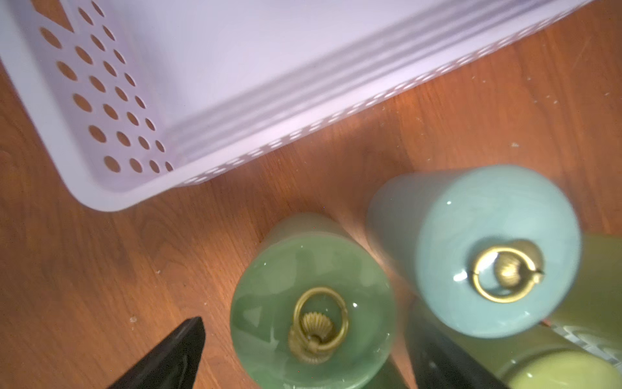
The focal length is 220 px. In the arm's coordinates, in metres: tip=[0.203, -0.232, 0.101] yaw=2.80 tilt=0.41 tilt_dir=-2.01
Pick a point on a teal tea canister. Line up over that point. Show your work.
Teal tea canister: at (478, 231)
Spot straight below the gripper: (306, 323)
Offset right in the image ≈ 0.075 m
Offset up in the image ≈ 0.037 m
Image right, in the arm's axes = (cos(yaw), sin(yaw)) = (cos(2.80), sin(2.80)) = (-0.942, 0.335)
Image up, in the arm's axes = (-sin(yaw), cos(yaw)) = (-0.335, -0.942)
Move = offset right × image right + offset up × image up = 0.075 × (-0.942, 0.335) + 0.037 × (-0.335, -0.942) = (-0.083, -0.010) m
New position = tip + move = (0.203, -0.232) + (-0.083, -0.010) = (0.120, -0.242) m
Distance to move = √((-0.083)² + (-0.010)²) = 0.084 m
Lined up already (within 0.02 m)? 0.084 ≥ 0.02, so no
